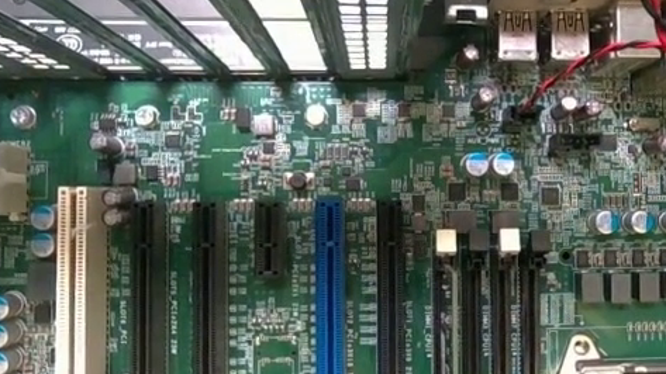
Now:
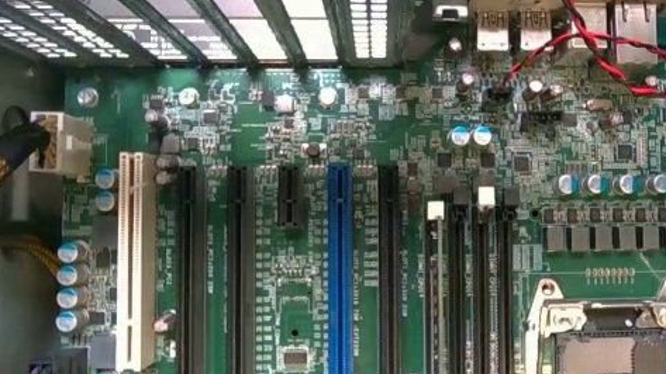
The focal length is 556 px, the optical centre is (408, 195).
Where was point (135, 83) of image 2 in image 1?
[82, 99]
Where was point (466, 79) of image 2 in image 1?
[485, 95]
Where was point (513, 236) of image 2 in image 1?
[540, 285]
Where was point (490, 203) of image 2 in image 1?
[515, 248]
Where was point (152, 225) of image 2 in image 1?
[102, 272]
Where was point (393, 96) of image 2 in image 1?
[395, 114]
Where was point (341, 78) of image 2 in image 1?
[332, 92]
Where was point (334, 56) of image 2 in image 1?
[322, 67]
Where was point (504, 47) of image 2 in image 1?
[531, 55]
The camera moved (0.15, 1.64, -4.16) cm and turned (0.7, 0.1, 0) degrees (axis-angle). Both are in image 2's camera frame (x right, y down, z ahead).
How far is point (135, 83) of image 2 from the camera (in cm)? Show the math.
Same point in image 1: (82, 99)
Lens distortion: small
Corrected for the turn = (82, 99) rotated by (-0.7, -0.1, 0) degrees = (81, 106)
Parallax in x = 81 - 135 = -54 px
Pixels from centre = 81 - 408 = -327 px
Depth = (focal length * move right - pixels from centre * move ahead) / parallax = (556 * 0.15 - (-327) * (-4.16)) / (-54) = (83.4 - 1360.32) / (-54) = -1276.92 / (-54) = 23.6 cm
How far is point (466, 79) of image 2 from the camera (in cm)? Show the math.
Same point in image 1: (485, 95)
Lens distortion: small
Corrected for the turn = (485, 95) rotated by (-0.7, -0.1, 0) degrees = (484, 102)
Parallax in y = 102 - 79 = 23 px
Pixels from centre = 102 - 195 = -93 px
Depth = (focal length * move down - pixels from centre * move ahead) / parallax = (556 * 1.64 - (-93) * (-4.16)) / 23 = (911.84 - 386.88) / 23 = 524.96 / 23 = 22.8 cm
